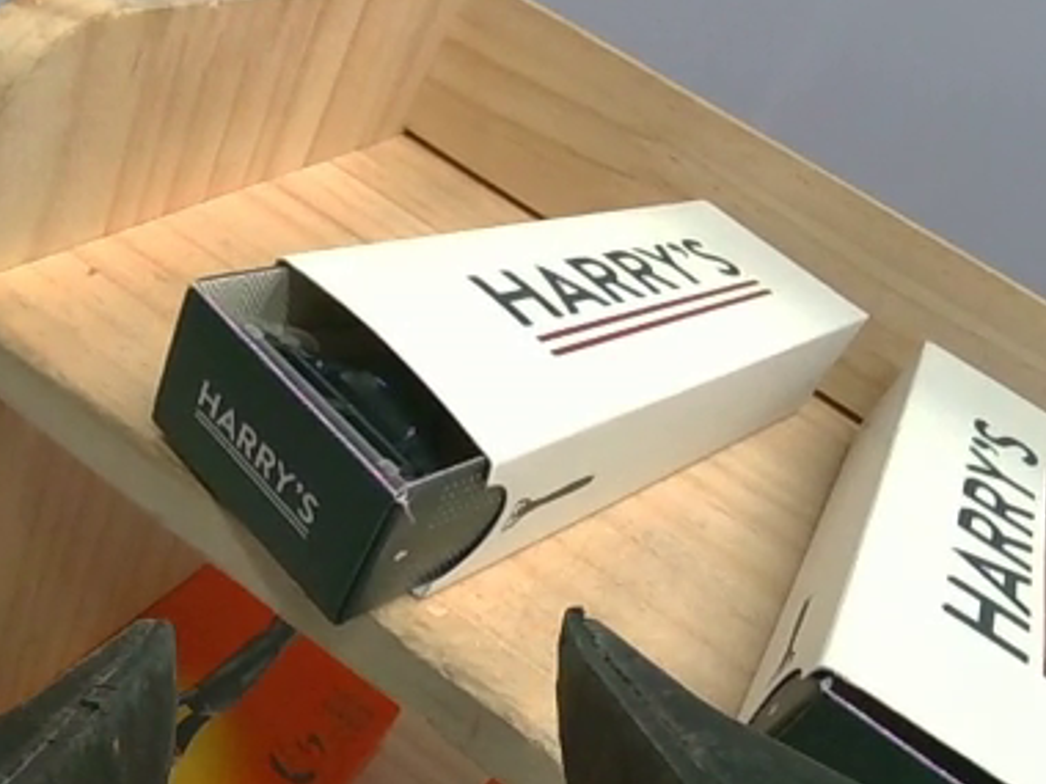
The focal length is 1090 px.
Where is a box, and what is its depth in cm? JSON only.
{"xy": [403, 408], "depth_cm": 18.5}
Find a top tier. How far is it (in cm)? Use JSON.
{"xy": [139, 133], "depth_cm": 22.5}
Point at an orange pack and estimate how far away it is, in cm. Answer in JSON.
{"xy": [279, 727], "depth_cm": 40.0}
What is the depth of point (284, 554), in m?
0.178
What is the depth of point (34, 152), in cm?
20.2
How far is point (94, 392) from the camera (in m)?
0.200
